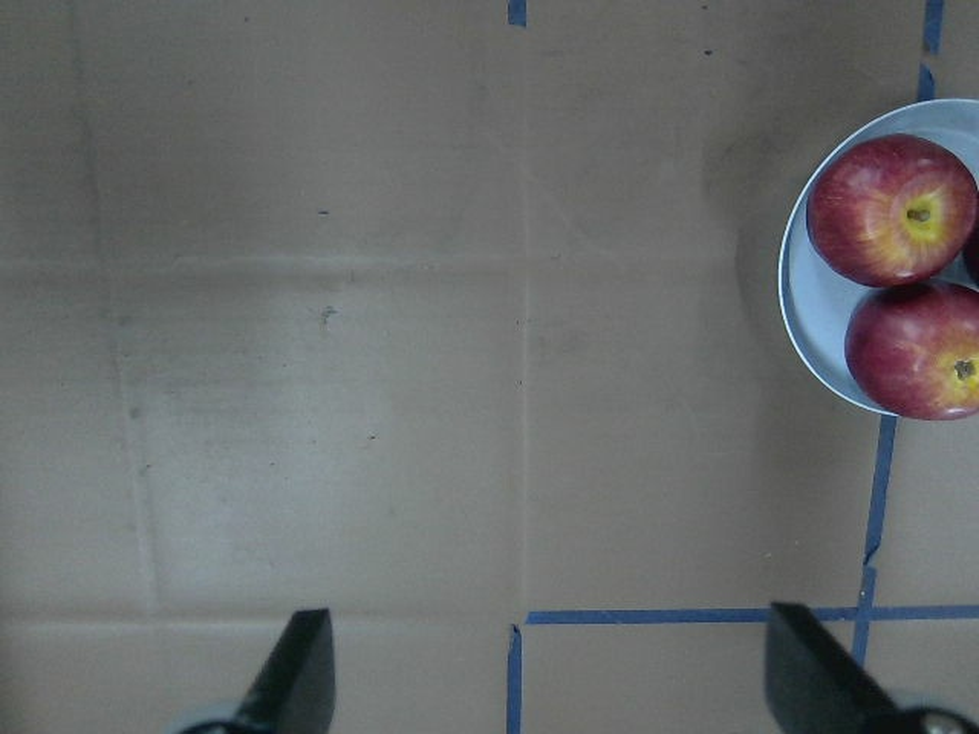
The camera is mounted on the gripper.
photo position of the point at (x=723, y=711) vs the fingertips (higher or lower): Lower
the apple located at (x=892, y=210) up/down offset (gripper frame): Up 11.7 cm
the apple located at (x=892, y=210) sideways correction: Right 18.6 cm
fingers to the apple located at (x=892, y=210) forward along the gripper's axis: 20.8 cm
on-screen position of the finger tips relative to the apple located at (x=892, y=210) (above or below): Below
